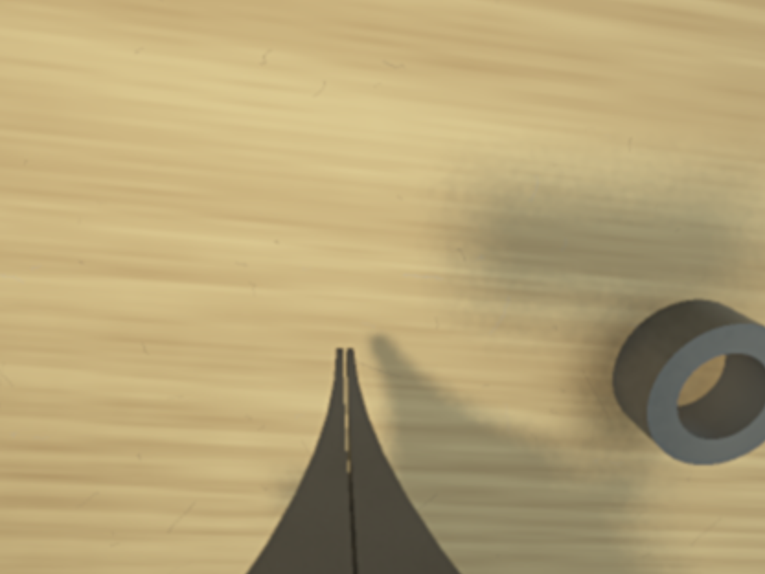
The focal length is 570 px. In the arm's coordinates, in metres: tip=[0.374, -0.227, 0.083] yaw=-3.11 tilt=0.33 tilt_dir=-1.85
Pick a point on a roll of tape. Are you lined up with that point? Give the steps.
Roll of tape: pixel (729, 403)
Spot straight below the gripper: (332, 310)
Gap right in the image ≈ 0.139 m
Gap up in the image ≈ -0.034 m
Image right, in the arm's axes = (cos(yaw), sin(yaw)) = (cos(-3.11), sin(-3.11)) = (-1.000, -0.032)
Image up, in the arm's axes = (-sin(yaw), cos(yaw)) = (0.032, -1.000)
Move = gap right * image right + gap up * image up = 0.139 * (-1.000, -0.032) + (-0.034) * (0.032, -1.000) = (-0.140, 0.030) m
Goal = tip + move = (0.374, -0.227) + (-0.140, 0.030) = (0.234, -0.197) m
Distance to move = sqrt((-0.140)^2 + 0.030^2) = 0.143 m
Lined up (within 0.02 m)? 0.143 >= 0.02, so no
